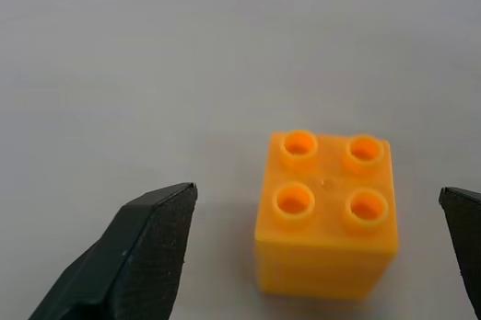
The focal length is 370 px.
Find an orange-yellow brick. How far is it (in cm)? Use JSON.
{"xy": [327, 215], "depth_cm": 8.7}
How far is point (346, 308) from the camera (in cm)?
10.2
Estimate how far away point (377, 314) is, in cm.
9.9
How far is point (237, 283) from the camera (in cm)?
10.2
